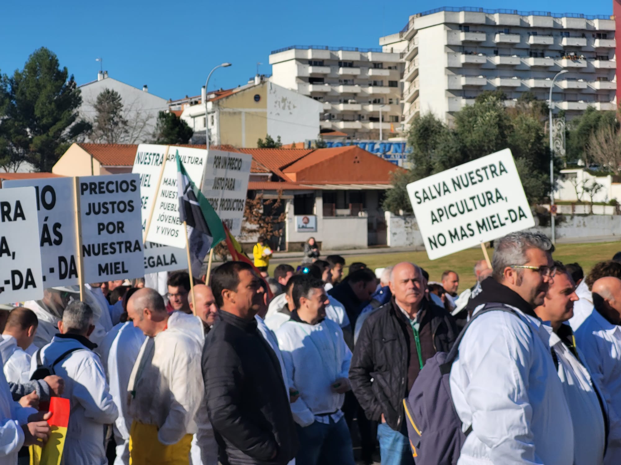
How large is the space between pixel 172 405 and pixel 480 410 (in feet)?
8.06

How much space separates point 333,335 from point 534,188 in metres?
40.9

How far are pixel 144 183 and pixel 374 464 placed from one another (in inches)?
176

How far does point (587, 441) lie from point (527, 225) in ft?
11.2

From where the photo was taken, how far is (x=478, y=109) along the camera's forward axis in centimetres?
4984

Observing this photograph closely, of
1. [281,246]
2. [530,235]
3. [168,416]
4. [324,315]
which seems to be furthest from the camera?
[281,246]

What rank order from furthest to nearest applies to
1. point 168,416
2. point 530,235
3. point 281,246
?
point 281,246 → point 168,416 → point 530,235

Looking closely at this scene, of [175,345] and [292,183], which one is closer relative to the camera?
[175,345]

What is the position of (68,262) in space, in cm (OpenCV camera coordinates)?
(-214, 26, 694)

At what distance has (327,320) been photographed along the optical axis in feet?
20.7

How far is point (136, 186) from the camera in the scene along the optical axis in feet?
25.2

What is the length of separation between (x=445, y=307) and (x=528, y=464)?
717cm

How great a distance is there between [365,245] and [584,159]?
31145 mm

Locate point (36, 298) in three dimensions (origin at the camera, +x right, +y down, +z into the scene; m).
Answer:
(-2.05, 0.49, 5.86)

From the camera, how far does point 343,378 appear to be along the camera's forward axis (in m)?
6.02

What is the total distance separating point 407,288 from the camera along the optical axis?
5.79 m

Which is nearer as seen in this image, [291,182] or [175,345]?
[175,345]

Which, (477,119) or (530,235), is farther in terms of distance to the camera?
(477,119)

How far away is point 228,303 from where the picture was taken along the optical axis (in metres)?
4.62

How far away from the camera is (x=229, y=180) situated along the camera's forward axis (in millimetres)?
9828

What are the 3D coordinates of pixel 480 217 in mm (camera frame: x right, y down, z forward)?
(1606, -142, 7418)

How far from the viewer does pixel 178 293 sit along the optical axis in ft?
24.8

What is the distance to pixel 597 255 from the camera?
31.9 meters
